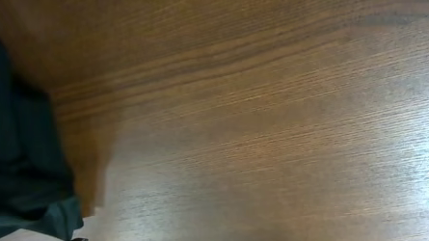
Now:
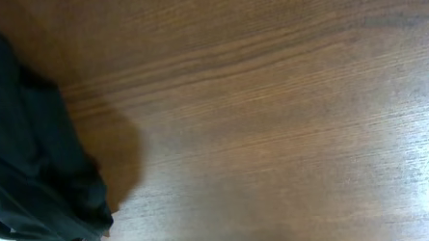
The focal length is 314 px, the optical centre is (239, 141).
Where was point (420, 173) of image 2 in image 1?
[416, 171]
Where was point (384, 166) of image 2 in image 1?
[380, 164]
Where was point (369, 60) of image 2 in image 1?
[364, 58]
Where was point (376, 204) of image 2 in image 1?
[372, 203]
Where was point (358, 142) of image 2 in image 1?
[353, 140]
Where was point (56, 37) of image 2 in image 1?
[51, 37]
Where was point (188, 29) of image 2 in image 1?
[183, 29]
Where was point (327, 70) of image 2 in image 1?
[322, 69]
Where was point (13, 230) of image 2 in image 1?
moved
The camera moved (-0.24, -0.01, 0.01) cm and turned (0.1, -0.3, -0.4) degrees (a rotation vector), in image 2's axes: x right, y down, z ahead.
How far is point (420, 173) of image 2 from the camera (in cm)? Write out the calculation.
Same point in image 1: (416, 171)
Lens distortion: small
Without the rotation = (416, 171) rotated by (-0.1, 0.3, 0.4) degrees = (418, 173)
Shift in x = 418 - 420 = -2 px, too small to triangulate
Estimated depth ≈ 29.7 cm
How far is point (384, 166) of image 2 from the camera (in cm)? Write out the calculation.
Same point in image 1: (380, 164)
Lens distortion: small
Without the rotation = (380, 164) rotated by (-0.1, 0.3, 0.4) degrees = (382, 166)
Shift in x = 382 - 384 = -2 px, too small to triangulate
Estimated depth ≈ 30.1 cm
